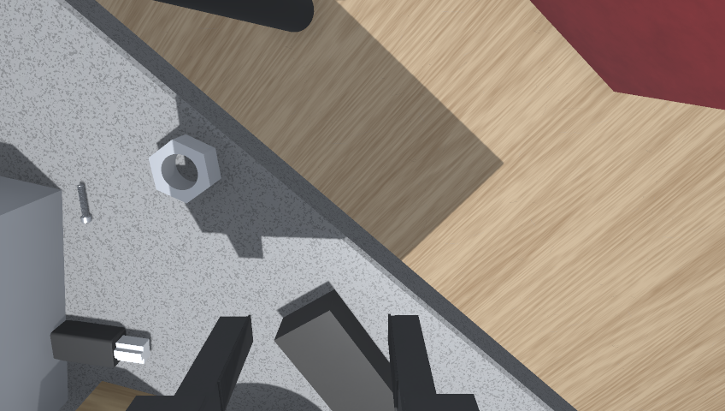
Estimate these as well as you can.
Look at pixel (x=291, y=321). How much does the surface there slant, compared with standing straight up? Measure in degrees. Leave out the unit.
0
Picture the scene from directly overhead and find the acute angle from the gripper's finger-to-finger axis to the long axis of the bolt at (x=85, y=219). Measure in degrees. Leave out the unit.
86
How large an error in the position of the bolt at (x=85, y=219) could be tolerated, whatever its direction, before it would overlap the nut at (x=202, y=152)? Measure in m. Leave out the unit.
0.043
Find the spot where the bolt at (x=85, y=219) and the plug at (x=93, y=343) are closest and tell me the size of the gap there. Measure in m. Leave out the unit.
0.062
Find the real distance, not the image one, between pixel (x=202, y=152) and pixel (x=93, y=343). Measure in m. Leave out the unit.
0.127
